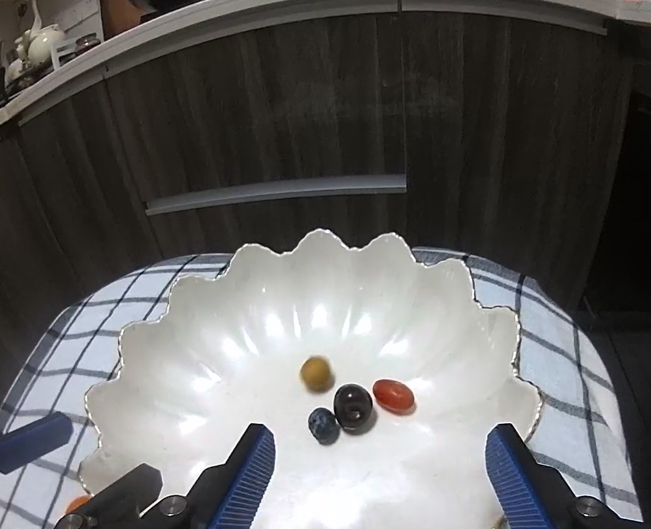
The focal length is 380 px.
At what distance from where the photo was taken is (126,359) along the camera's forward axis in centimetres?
25.5

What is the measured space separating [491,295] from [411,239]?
1.502 feet

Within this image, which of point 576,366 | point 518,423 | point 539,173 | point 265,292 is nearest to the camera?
point 518,423

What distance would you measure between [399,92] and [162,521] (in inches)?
26.03

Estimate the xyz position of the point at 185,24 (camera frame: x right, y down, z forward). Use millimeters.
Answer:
(-258, -429, 551)

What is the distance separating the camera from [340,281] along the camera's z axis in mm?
313

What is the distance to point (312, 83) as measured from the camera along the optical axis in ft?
2.033

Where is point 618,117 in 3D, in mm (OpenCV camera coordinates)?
(499, -292, 503)

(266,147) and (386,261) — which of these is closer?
(386,261)

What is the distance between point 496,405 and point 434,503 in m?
0.066

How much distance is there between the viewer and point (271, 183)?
2.460ft

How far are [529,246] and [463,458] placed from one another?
2.147 feet

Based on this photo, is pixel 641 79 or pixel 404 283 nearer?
pixel 404 283

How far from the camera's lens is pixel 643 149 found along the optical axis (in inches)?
17.34

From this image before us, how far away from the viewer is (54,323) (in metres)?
0.395

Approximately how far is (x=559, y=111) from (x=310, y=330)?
583 millimetres

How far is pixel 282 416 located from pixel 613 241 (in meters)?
0.673

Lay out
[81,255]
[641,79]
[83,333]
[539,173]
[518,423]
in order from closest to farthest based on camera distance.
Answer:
[518,423] < [83,333] < [641,79] < [539,173] < [81,255]

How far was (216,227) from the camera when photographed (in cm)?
82.4

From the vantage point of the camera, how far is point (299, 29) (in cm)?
56.3

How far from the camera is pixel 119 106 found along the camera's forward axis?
67.8cm

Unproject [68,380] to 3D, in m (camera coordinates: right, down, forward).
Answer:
(-0.272, 0.104, 0.320)

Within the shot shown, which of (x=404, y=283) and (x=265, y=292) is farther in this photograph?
(x=265, y=292)
